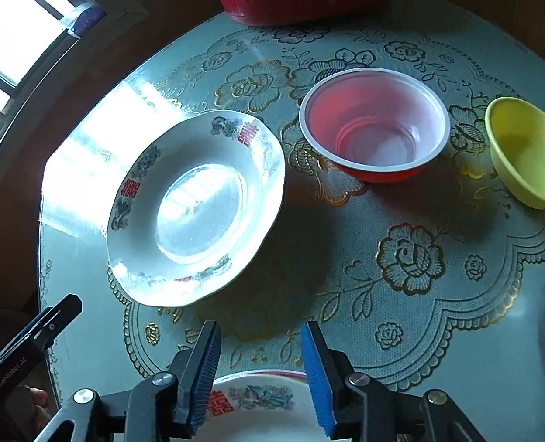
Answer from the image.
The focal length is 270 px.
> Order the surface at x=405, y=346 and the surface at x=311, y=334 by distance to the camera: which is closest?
The surface at x=311, y=334, it seems.
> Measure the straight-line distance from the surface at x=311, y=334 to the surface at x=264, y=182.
approx 14.3 centimeters
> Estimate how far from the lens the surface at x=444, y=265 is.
Roughly 17.6 centimeters from the viewpoint.
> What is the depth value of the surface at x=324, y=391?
Approximately 7.0 centimeters.
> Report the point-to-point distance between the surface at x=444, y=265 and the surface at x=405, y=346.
Best guess: 6.9 centimeters.
